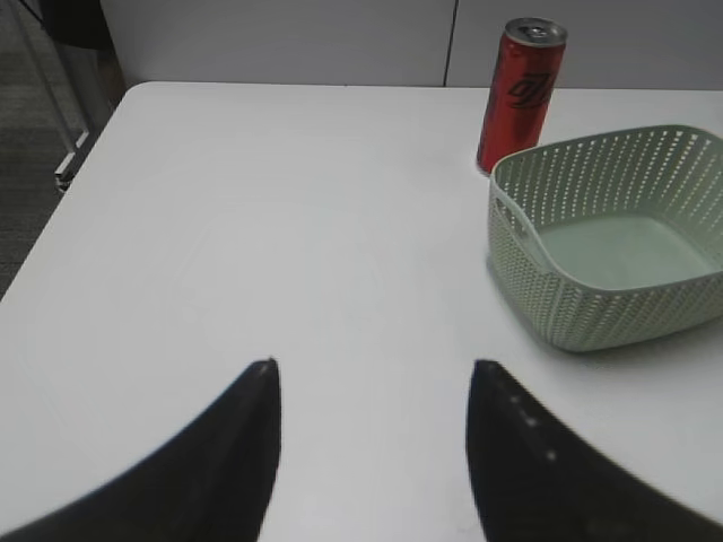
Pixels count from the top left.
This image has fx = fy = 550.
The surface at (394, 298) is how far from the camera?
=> 46.2cm
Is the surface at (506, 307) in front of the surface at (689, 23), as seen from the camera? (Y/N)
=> Y
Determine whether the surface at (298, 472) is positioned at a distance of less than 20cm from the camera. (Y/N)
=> N
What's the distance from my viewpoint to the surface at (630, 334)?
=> 39.7cm
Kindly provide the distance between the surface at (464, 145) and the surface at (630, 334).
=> 30.0cm
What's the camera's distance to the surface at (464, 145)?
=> 62.4cm
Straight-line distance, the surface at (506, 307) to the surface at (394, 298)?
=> 9.2cm
